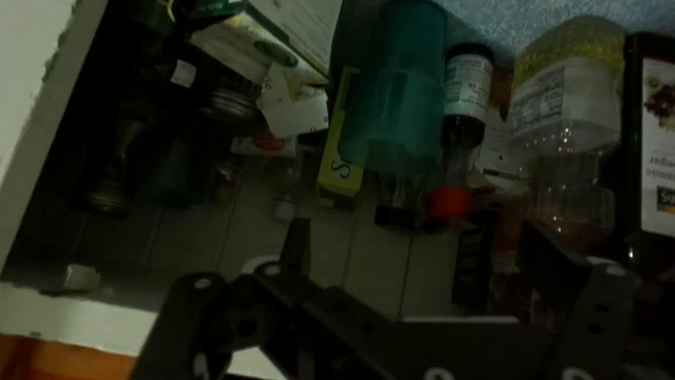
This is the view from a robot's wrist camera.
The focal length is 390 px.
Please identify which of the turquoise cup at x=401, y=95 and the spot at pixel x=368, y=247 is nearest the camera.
The turquoise cup at x=401, y=95.
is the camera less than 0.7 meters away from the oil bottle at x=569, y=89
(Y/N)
Y.
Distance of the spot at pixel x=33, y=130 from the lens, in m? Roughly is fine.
Around 0.18 meters.
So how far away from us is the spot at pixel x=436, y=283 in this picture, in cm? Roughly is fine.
Around 52 centimeters.
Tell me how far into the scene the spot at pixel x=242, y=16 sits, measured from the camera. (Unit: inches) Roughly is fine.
Around 9 inches.
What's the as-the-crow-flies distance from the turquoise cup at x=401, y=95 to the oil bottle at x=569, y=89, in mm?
Around 129 millimeters.
